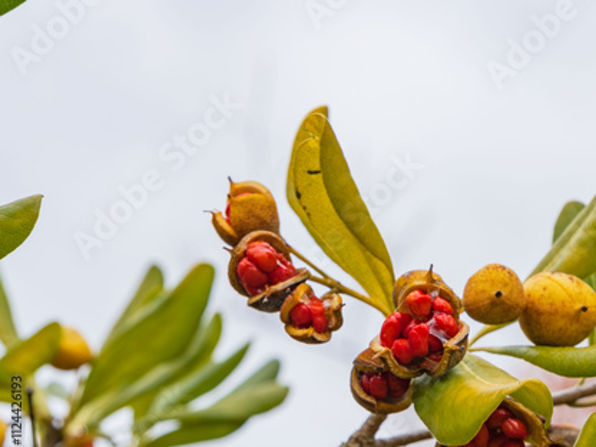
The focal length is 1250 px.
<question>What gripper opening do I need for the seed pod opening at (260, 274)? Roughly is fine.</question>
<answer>1 centimeter</answer>
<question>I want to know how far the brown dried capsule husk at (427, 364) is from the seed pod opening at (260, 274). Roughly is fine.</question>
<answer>4 centimeters</answer>
